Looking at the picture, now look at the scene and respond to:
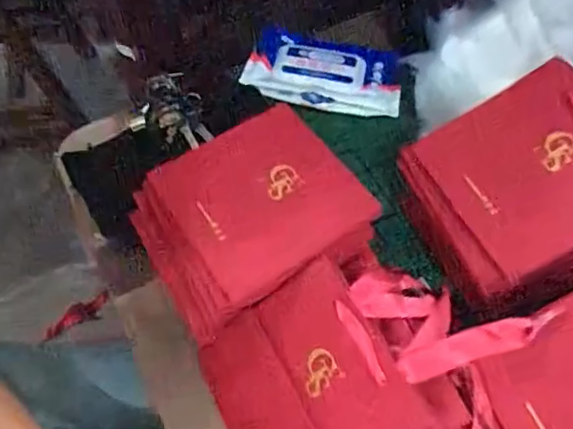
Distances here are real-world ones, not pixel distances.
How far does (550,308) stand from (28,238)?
3.670ft

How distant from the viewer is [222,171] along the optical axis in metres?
0.45

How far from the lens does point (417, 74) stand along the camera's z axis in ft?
1.69

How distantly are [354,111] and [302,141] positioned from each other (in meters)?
0.12

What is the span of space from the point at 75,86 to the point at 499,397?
0.90 metres

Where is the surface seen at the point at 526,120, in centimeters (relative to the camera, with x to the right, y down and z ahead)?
(18.9, -7.4, 42.2)

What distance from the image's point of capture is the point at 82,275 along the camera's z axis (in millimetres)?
986

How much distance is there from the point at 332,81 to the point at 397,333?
11.23 inches

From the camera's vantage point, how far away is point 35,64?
0.96 metres

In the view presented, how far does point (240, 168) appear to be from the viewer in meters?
0.45

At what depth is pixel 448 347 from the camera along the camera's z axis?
364mm

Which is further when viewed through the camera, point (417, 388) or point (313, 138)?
point (313, 138)

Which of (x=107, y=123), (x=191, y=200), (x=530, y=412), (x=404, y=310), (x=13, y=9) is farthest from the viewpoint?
(x=13, y=9)

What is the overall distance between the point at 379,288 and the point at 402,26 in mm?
353

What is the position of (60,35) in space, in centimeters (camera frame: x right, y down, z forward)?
(-38.2, -30.4, 90.7)

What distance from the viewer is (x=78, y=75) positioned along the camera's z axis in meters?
0.98

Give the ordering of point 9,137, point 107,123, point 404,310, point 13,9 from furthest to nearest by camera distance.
1. point 9,137
2. point 13,9
3. point 107,123
4. point 404,310

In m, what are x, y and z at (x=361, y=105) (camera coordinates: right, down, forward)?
(0.078, -0.114, 0.555)

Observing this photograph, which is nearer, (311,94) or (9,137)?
(311,94)

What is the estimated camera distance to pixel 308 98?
55.4 cm

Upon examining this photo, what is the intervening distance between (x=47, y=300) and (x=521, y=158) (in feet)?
2.84

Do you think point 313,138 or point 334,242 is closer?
point 334,242

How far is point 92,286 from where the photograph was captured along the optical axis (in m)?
0.99
